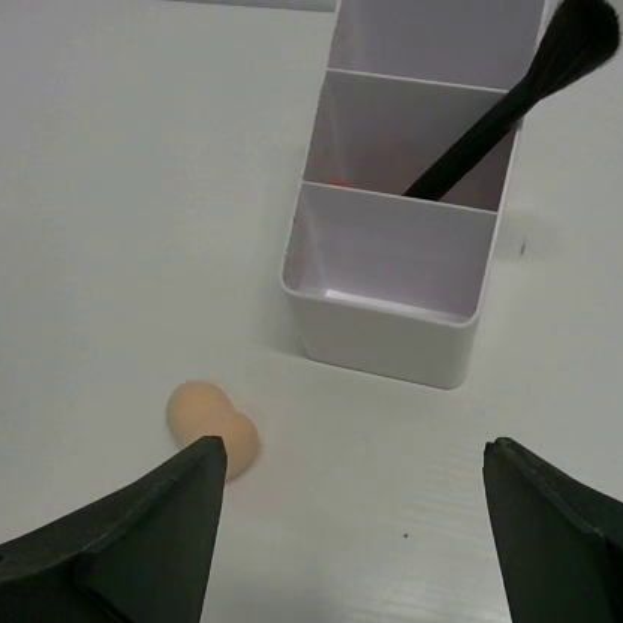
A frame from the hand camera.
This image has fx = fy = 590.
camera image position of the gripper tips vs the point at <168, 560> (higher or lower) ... higher
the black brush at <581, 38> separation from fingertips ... 7.3 in
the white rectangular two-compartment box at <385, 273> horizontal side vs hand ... right
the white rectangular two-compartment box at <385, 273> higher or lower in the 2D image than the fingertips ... higher
